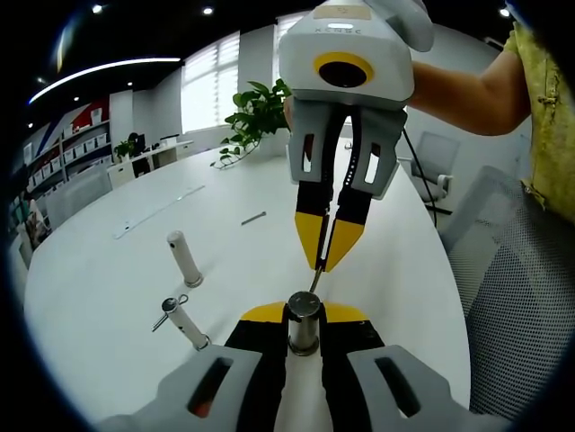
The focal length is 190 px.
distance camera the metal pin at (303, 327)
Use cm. 10.1 cm.
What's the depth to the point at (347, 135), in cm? 206.1 cm.
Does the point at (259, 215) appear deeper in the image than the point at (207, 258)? Yep.
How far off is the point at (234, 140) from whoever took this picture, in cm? 67.0 cm.
